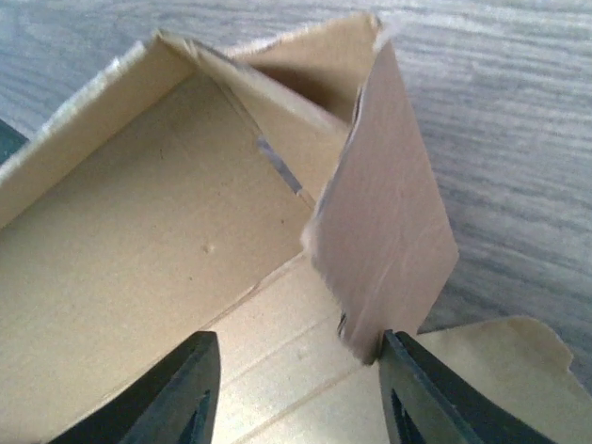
1. How far is the point at column 550, row 366 from me, looking through this camera?
Approximately 12.3 centimetres.
2. Could you check if the point at column 12, row 117 is closer to the camera than 60 centimetres?
yes
3. Quick one: the point at column 447, row 31 nearer the lens than the point at column 552, row 182?
no
4. What distance is the point at column 255, row 410 from the camera at?
Roughly 15.3 centimetres.
5. From where this photo was taken, how far away is the point at column 469, row 69?
Approximately 16.6 centimetres.
6. The point at column 555, row 23 is how far from the camera?
That's 16.0 centimetres.
7. Taking depth into account, what's the distance between the point at column 552, row 182 and the point at column 555, row 23?
Around 7.5 centimetres, point to point.
